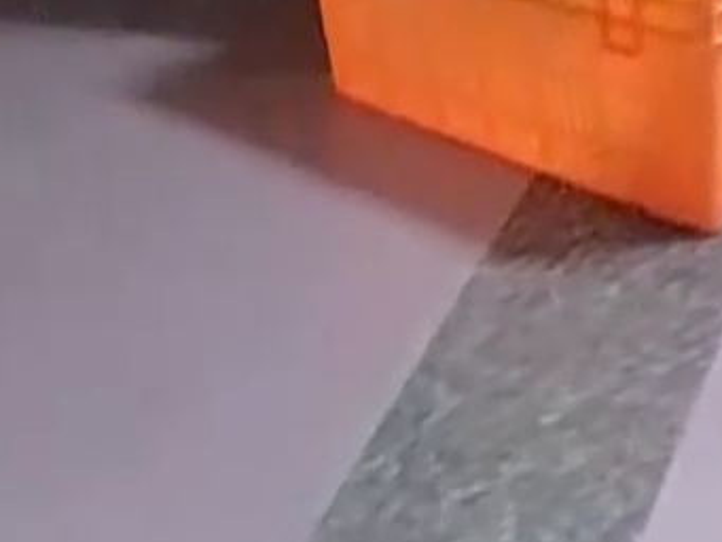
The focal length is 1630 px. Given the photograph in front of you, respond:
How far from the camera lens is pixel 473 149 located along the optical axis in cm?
187.6

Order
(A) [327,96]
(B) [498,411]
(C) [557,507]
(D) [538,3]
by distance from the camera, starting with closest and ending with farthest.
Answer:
(C) [557,507] → (B) [498,411] → (D) [538,3] → (A) [327,96]

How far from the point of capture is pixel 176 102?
7.520 feet

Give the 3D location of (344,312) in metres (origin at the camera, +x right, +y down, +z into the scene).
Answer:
(-0.016, 0.040, 1.618)

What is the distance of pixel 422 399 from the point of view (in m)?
1.451

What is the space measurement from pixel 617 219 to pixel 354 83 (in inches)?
18.04

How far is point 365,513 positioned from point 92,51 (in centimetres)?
131.7

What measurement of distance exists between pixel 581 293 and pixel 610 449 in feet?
0.724

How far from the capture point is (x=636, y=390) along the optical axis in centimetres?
139.2

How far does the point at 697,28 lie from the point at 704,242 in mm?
214

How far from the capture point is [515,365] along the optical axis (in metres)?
1.463

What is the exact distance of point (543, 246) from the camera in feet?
5.322

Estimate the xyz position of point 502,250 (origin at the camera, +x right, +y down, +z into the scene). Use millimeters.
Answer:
(143, -20, 1639)

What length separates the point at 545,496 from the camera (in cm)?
128.4

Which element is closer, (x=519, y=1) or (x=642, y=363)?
(x=642, y=363)

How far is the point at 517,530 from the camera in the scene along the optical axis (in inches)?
49.48

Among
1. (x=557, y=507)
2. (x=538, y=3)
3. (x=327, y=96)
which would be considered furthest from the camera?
(x=327, y=96)

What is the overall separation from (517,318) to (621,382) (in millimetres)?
133

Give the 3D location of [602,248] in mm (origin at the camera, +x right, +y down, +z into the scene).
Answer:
(238, -22, 1600)

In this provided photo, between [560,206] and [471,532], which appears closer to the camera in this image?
[471,532]

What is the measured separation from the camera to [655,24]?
58.54 inches

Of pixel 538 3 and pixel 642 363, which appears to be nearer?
pixel 642 363

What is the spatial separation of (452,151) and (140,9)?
57.9 cm
